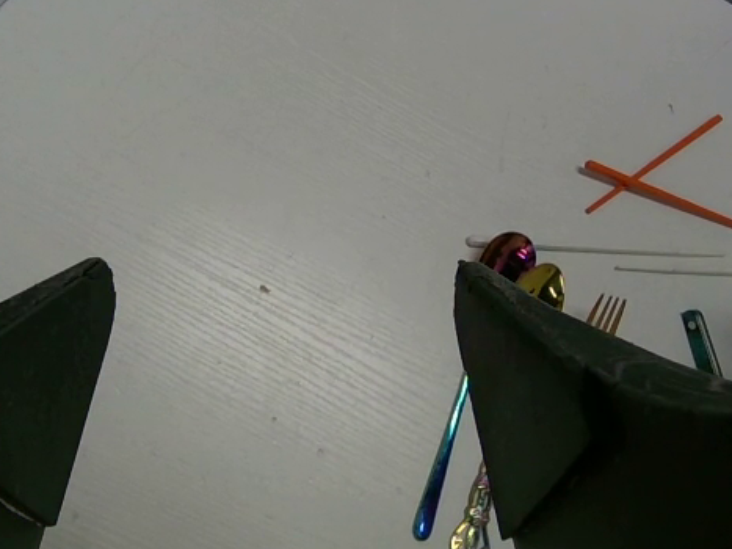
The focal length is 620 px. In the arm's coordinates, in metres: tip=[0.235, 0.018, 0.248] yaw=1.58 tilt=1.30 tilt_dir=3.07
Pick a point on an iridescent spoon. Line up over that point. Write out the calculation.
Iridescent spoon: pixel (508, 253)
Going straight down, the gripper lands at: (184, 387)
Error right in the image: about 0.209 m
Error up in the image: about 0.093 m
Image right, in the arm's axes = (cos(yaw), sin(yaw)) = (cos(1.58), sin(1.58)) = (-0.009, 1.000)
Image up, in the arm's axes = (-sin(yaw), cos(yaw)) = (-1.000, -0.009)
Move = error right * image right + error up * image up = 0.209 * (-0.009, 1.000) + 0.093 * (-1.000, -0.009) = (-0.095, 0.208) m
New position = tip + move = (0.235, 0.018) + (-0.095, 0.208) = (0.140, 0.226) m
Length of the move = sqrt((-0.095)^2 + 0.208^2) = 0.229 m
Lined up to begin with (within 0.02 m)? 0.229 >= 0.02, so no
